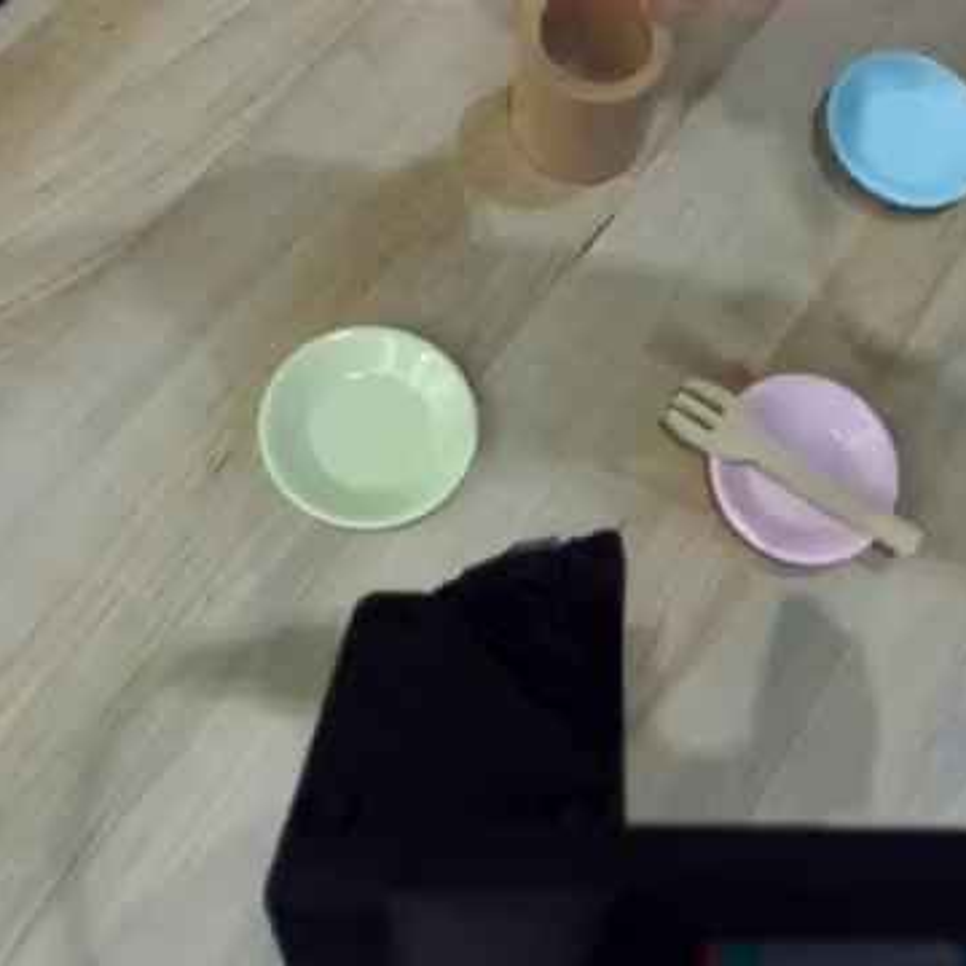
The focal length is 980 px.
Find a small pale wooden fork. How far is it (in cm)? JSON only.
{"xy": [792, 470], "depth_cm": 38.5}
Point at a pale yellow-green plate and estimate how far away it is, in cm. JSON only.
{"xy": [371, 425], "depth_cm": 37.2}
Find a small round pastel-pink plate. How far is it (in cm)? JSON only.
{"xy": [833, 425], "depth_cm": 40.3}
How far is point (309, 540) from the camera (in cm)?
36.2
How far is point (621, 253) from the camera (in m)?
0.414
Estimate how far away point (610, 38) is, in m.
0.389
